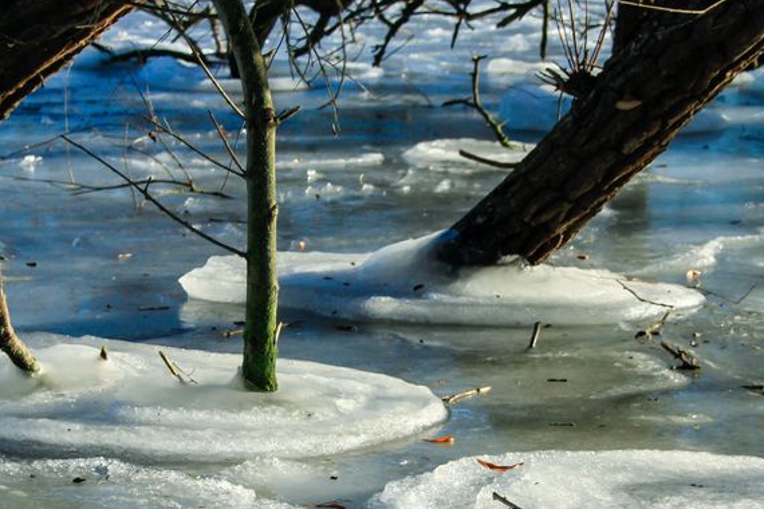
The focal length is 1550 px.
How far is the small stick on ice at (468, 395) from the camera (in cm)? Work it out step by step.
Endpoints: (443, 402), (490, 387)
True size ~ 16.5 cm
Size in pixels = sqrt((490 - 443)**2 + (402 - 387)**2) = 49 px
Distance from the camera = focal length * true size / size in pixels = 1550 * 16.5 / 49 = 521.9 cm
